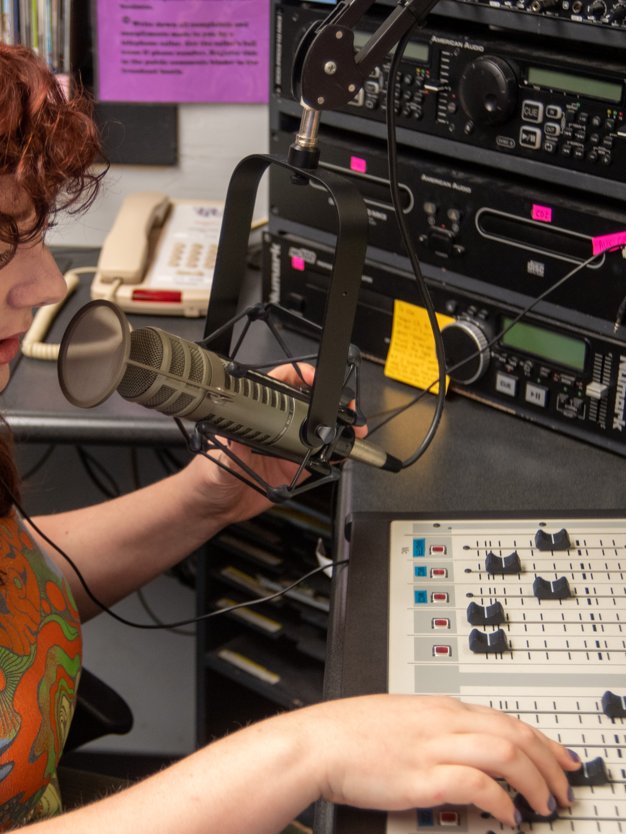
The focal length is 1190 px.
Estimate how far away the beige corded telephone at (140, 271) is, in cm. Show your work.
Edge pixels: (21, 353), (223, 203)
True span across the line of sight ≈ 32.8 cm
Apparent span = √((223 - 21)² + (353 - 203)²) = 252 px
Distance from the camera = focal length · true span / apparent span = 1190 · 32.8 / 252 = 154.9 cm
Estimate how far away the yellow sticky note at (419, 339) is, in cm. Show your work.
Edge pixels: (424, 308), (404, 382)
True span across the line of sight ≈ 8.0 cm
Apparent span = √((424 - 404)² + (382 - 308)²) = 77 px
Distance from the camera = focal length · true span / apparent span = 1190 · 8.0 / 77 = 123.6 cm
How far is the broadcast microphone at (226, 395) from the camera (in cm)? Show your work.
Edge pixels: (71, 322), (389, 468)
True span across the line of sight ≈ 25.2 cm
Apparent span = √((389 - 71)² + (468 - 322)²) = 350 px
Distance from the camera = focal length · true span / apparent span = 1190 · 25.2 / 350 = 85.7 cm
